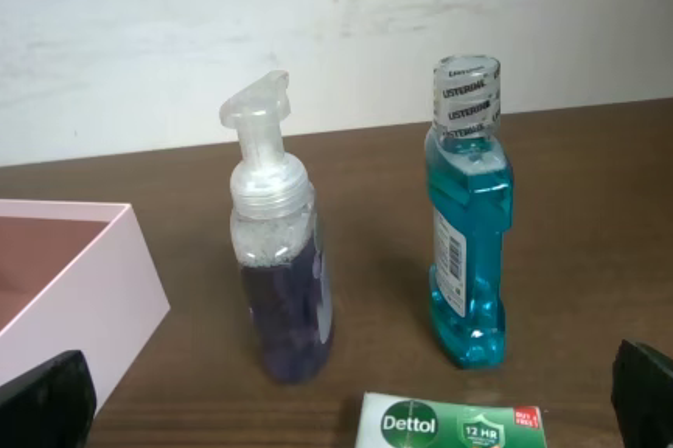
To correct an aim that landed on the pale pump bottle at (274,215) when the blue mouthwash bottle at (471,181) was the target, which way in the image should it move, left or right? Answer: right
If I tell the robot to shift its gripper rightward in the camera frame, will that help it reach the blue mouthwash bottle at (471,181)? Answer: yes
